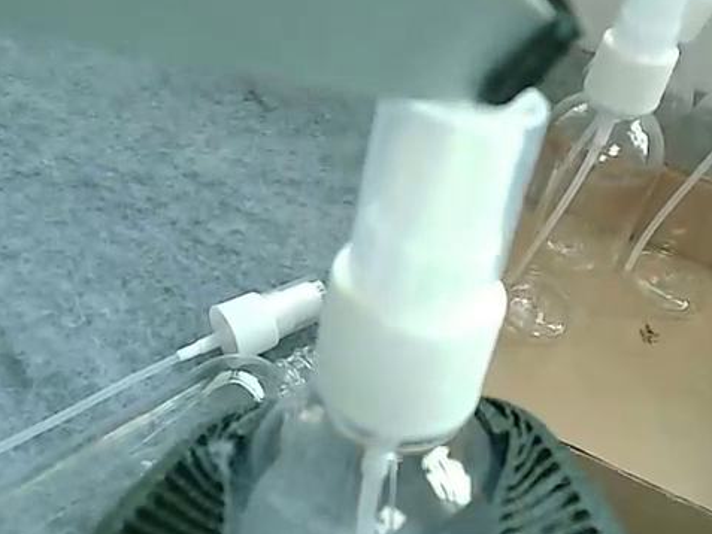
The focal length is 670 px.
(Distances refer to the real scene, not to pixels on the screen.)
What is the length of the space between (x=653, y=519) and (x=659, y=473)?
4.2 cm

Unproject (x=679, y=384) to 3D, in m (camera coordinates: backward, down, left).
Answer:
(-0.253, 0.045, -0.125)

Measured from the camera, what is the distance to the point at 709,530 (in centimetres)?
18.1

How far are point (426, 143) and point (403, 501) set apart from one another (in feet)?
0.188

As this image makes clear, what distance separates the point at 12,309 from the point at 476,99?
0.236 meters

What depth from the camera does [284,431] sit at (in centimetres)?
10.7

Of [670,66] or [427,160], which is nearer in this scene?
[427,160]

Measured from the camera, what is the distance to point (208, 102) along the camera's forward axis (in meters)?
0.372

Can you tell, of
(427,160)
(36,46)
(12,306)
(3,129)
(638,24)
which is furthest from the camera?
(36,46)

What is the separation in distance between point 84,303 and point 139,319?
0.075 ft

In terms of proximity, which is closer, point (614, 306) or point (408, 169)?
point (408, 169)

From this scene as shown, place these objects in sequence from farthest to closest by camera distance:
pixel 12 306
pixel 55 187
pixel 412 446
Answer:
pixel 55 187 → pixel 12 306 → pixel 412 446

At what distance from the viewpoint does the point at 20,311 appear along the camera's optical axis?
0.260m

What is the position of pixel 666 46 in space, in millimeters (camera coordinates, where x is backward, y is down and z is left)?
(-187, -62, -88)

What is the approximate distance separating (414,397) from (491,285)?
1.9 centimetres

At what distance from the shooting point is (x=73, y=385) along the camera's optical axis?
0.781 ft

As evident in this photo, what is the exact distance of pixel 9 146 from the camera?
0.334 meters

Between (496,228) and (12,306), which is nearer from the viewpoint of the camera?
(496,228)

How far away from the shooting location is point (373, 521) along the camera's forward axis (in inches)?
4.07

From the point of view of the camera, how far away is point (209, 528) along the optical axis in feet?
0.301

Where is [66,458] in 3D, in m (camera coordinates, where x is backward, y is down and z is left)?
(-0.218, 0.061, 0.091)

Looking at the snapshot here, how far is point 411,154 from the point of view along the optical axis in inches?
3.06
